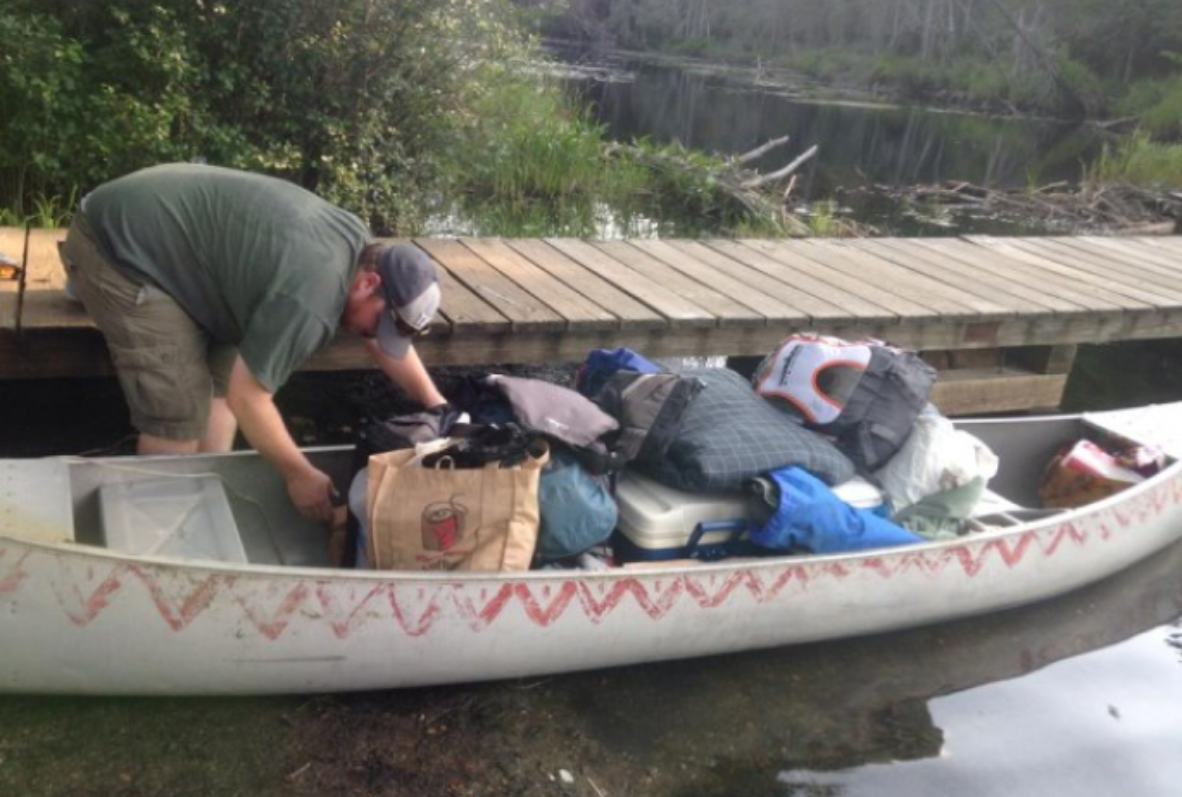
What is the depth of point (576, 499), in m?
3.748
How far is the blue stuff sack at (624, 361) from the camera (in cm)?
452.3
